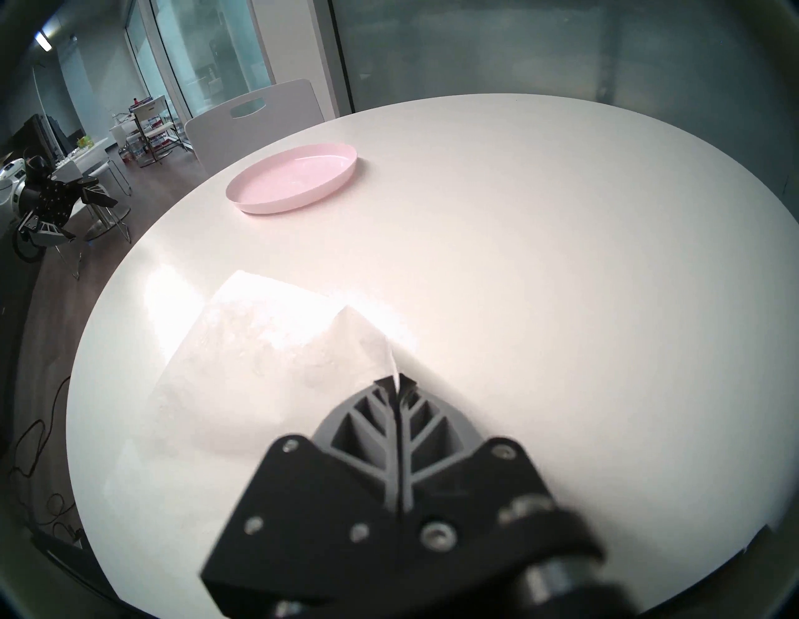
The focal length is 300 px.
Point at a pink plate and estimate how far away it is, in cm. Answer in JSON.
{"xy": [295, 177], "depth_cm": 42.3}
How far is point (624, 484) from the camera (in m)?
0.121
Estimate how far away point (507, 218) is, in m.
0.277
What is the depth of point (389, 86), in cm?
100.1
